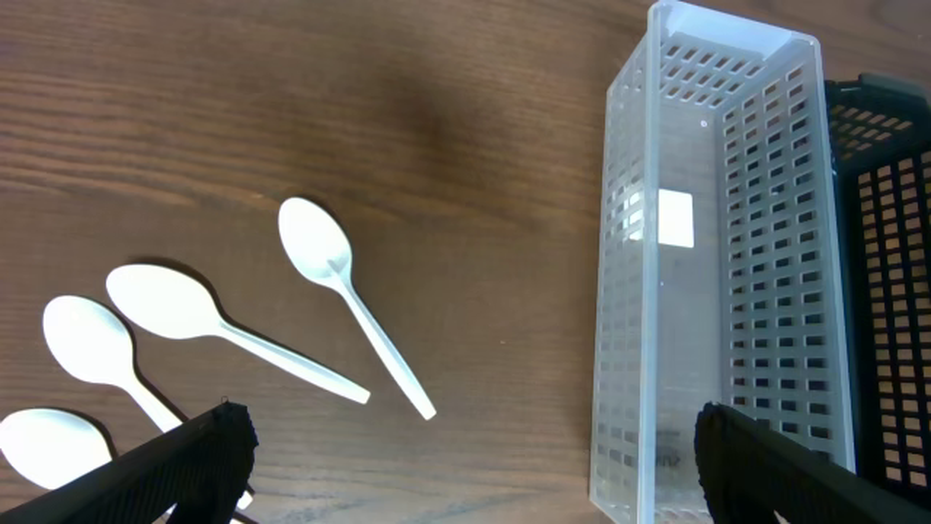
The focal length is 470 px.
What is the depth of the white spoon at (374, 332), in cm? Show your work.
Physical size ≈ 17.3 cm
Opposite edges: (286, 200), (431, 417)
Apparent size = √((431 − 286)² + (417 − 200)²) = 261 px
Distance = focal length × physical size ÷ apparent size = 470 × 17.3 ÷ 261 = 31.2 cm
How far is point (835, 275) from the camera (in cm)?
28.4
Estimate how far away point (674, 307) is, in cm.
36.2
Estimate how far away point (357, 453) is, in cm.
29.7
